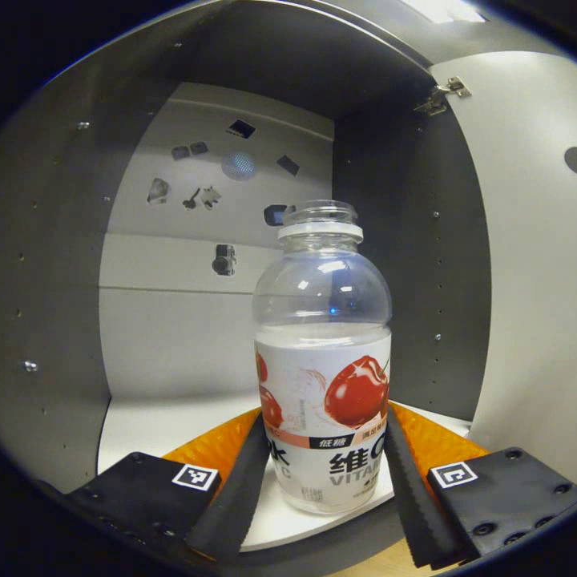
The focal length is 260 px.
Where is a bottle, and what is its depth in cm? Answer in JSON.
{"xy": [323, 305], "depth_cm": 9.8}
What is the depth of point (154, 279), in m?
0.28
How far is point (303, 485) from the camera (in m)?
0.09
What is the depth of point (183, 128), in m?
0.30
